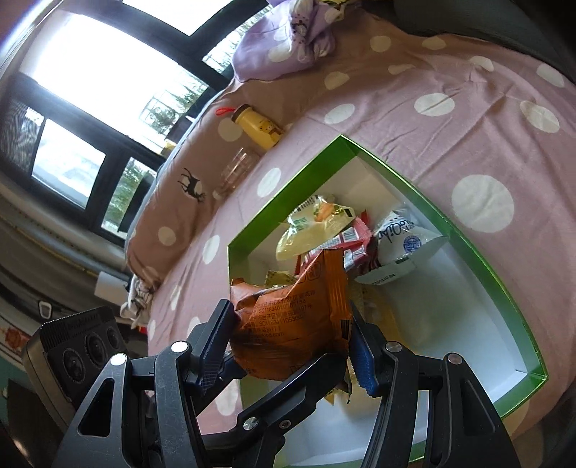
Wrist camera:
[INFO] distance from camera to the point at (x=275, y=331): 9 centimeters
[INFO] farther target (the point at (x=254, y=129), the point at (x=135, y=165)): the point at (x=135, y=165)
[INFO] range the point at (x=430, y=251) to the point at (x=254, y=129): 50 centimeters
